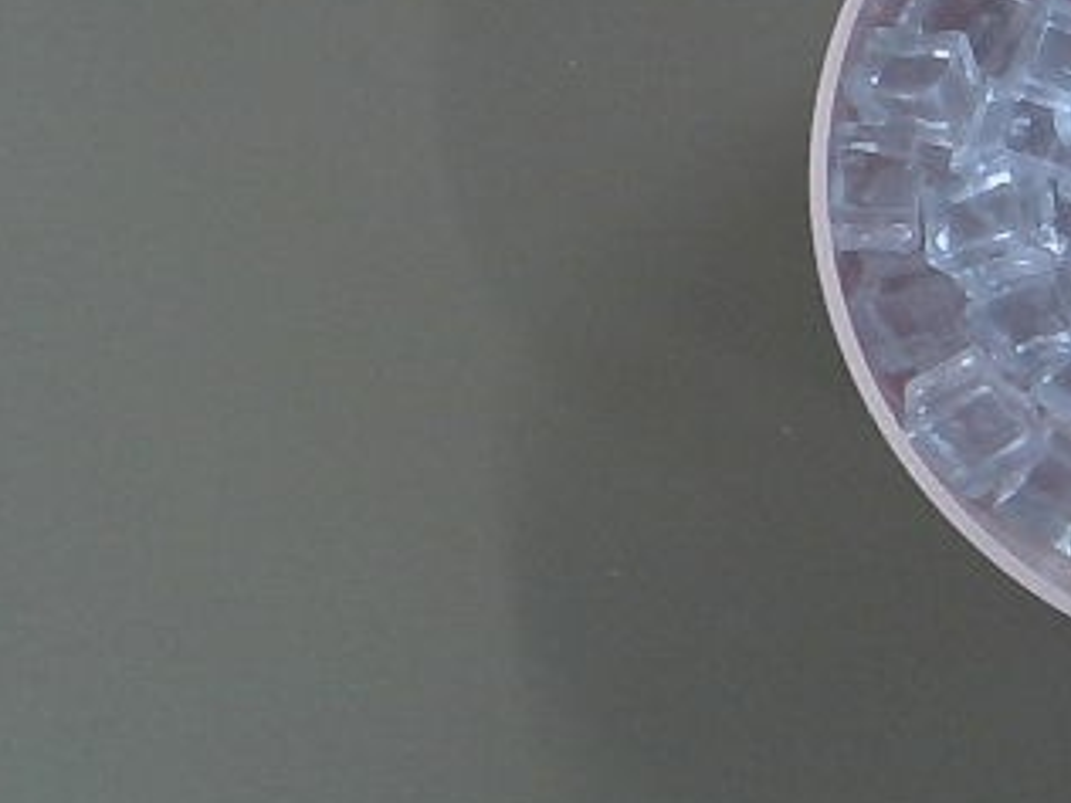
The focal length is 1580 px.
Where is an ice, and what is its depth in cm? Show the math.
Location: (971, 425)
Endpoints: (918, 372), (1019, 473)
Size in the image = √((1019 - 918)² + (473 - 372)²) = 143 px
Physical size ≈ 3.3 cm
Depth = focal length × physical size / size in the image = 1580 × 3.3 / 143 = 36.5 cm
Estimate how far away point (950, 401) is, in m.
0.350
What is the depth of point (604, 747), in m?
0.404
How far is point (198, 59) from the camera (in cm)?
43.0
